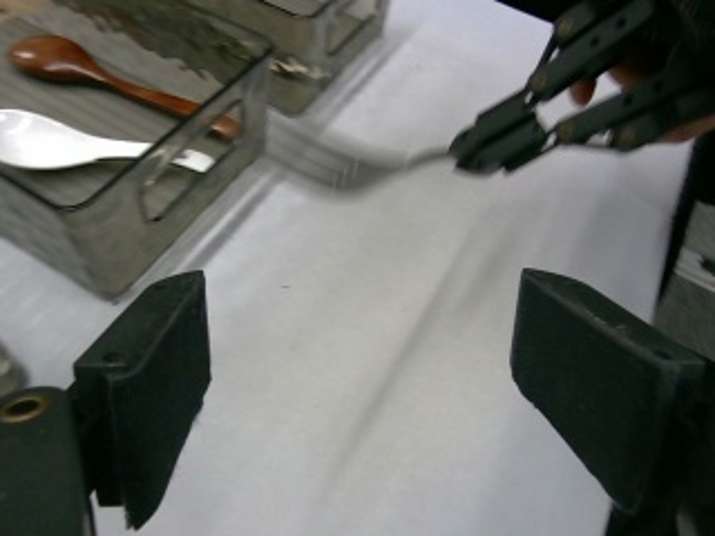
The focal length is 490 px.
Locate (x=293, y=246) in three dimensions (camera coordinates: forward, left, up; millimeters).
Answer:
(287, 38, 13)

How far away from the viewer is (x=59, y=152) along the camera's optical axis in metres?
0.27

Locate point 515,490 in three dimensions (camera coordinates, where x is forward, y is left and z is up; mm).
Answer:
(234, -74, -105)

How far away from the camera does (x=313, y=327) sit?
26.1 cm

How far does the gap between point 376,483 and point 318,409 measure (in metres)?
0.04

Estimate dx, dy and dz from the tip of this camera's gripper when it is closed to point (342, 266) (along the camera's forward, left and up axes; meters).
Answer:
(0.171, 0.011, 0.008)

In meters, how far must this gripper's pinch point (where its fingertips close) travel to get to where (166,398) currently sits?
0.05

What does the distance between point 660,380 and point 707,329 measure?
4.253 feet

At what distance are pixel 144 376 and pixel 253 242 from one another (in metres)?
0.22

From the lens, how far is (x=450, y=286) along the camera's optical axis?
29.2cm

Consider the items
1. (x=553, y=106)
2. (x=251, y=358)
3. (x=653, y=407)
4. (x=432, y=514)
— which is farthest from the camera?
(x=553, y=106)

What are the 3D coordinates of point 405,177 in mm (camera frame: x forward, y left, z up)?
(335, -32, 62)

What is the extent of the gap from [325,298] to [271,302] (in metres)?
0.03

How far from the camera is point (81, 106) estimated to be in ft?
1.04

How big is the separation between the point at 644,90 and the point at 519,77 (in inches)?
9.92

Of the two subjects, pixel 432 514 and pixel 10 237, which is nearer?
pixel 432 514

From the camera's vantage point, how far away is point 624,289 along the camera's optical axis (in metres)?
0.32

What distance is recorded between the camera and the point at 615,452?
0.252ft

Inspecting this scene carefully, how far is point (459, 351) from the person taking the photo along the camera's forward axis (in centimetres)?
26.9

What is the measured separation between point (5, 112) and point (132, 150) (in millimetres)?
77

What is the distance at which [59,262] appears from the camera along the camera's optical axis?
0.24 meters

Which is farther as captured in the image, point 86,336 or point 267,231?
point 267,231

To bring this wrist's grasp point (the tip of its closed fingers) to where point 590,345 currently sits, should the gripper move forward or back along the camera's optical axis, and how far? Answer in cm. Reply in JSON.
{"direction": "back", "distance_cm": 3.3}

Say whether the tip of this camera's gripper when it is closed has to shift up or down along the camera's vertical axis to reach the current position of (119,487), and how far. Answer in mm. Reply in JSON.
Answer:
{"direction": "down", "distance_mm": 24}

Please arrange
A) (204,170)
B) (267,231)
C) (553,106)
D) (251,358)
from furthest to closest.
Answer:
(553,106)
(267,231)
(204,170)
(251,358)

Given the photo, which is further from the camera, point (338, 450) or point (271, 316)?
point (271, 316)

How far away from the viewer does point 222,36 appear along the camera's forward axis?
0.902 feet
